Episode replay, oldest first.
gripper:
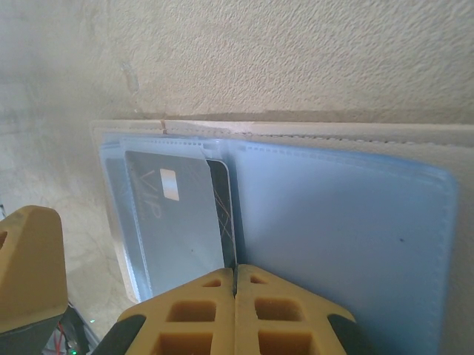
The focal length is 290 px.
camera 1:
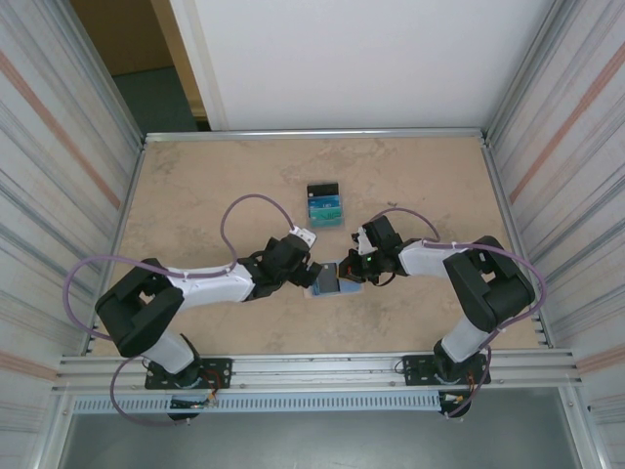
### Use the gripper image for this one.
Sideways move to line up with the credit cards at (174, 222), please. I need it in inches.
Left by 0.9 inches.

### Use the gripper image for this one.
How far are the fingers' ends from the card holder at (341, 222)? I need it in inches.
1.7 inches.

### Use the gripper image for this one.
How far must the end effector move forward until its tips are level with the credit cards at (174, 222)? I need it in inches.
0.9 inches.

